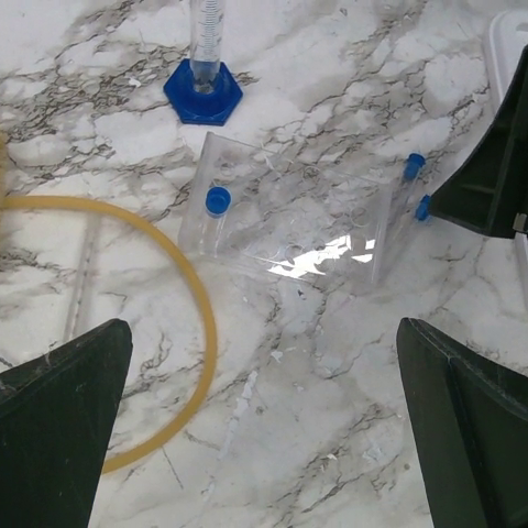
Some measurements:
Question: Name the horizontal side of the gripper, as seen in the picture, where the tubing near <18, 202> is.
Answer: Left

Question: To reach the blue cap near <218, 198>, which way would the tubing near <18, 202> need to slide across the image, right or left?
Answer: Right

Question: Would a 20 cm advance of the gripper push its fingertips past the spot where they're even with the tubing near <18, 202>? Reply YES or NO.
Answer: YES

